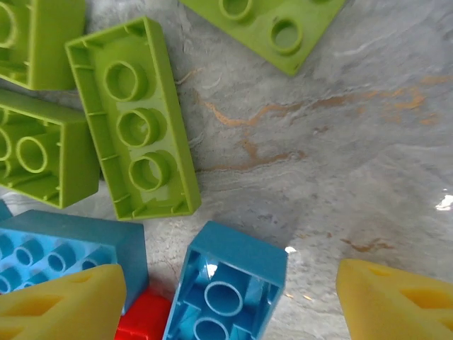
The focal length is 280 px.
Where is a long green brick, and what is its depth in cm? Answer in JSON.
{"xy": [135, 120], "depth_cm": 9.8}
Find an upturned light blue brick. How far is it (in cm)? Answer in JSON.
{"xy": [230, 284], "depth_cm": 8.7}
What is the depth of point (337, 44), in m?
0.082
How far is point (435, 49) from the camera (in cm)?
7.6
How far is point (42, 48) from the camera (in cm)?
8.6
